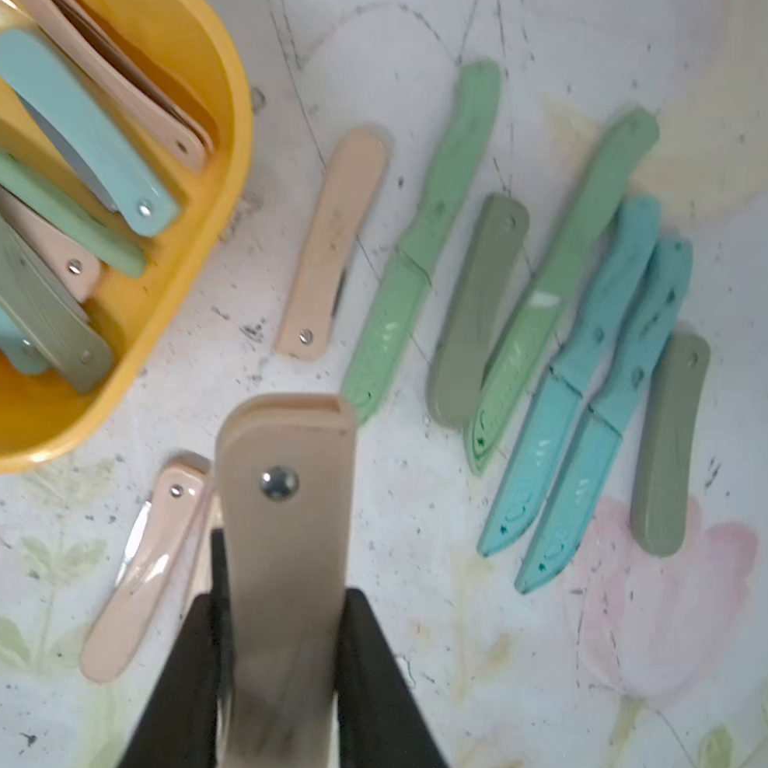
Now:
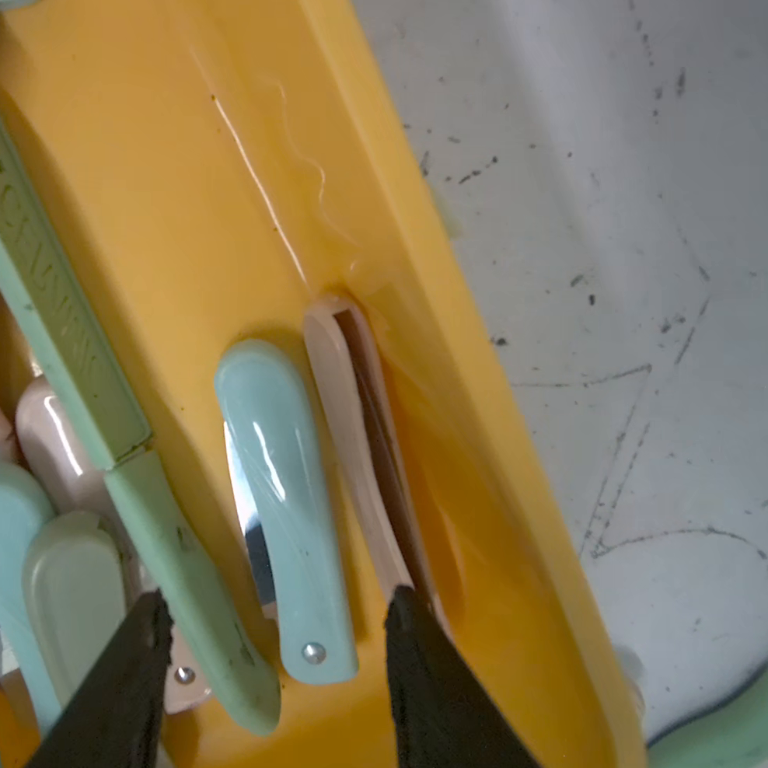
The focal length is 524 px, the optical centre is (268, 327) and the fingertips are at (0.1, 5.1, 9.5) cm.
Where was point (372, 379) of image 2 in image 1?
out of view
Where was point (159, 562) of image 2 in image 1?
[1, 169]
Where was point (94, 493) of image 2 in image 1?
out of view
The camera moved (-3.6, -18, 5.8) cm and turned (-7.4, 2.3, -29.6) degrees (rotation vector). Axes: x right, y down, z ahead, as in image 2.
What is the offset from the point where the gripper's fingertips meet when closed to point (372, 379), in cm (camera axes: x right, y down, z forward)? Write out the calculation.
Match in image 1: out of view, so can't triangulate
Depth: about 12.3 cm
Right of the camera = (x - centre x) * depth / focal length = (372 - 268) * 12.3 / 524 = 2.4 cm
Down from the camera = (y - centre y) * depth / focal length = (379 - 327) * 12.3 / 524 = 1.2 cm
From the fingertips = (right, down, depth) - fingertips = (2.4, 1.2, 12.3) - (0.1, 5.1, 9.5) = (2.3, -3.9, 2.8) cm
Between the fingers? no
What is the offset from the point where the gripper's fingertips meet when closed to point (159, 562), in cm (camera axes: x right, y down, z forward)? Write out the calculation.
Match in image 1: (1, 169)
Lens distortion: small
Corrected for the turn = (1, 169) rotated by (7.4, -2.3, 29.6) degrees = (98, -39)
Disparity in y = -39 - 562 = -601 px
Pixels from centre = -39 - 327 = -366 px
Depth = (focal length * move down - pixels from centre * move ahead) / disparity = (524 * (-18) - (-366) * 5.8) / (-601) = (-9432 - (-2122.8)) / (-601) = -7309.2 / (-601) = 12.2 cm
Right of the camera: about -2.5 cm
Down from the camera: about 5.1 cm
From the fingertips = (right, down, depth) - fingertips = (-2.5, 5.1, 12.2) - (0.1, 5.1, 9.5) = (-2.6, 0.0, 2.7) cm
Between the fingers? no
